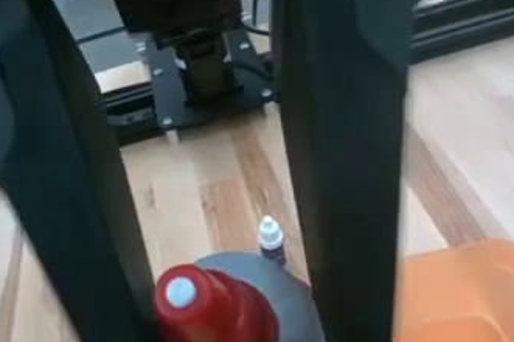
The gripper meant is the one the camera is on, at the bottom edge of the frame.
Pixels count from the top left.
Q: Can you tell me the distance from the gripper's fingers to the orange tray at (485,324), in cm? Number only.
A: 29
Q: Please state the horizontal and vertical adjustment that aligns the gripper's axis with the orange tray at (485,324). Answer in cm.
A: 18 to the right, 11 down
